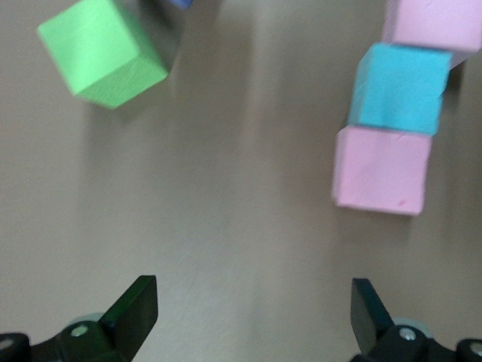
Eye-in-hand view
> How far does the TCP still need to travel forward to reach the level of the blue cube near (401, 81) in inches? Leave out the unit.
3.7
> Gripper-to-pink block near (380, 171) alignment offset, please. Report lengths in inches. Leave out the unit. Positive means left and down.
(-3.5, -2.1)
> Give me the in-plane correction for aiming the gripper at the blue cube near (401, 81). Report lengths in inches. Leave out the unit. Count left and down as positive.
(-4.1, -4.8)
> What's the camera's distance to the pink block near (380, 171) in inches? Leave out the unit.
9.9
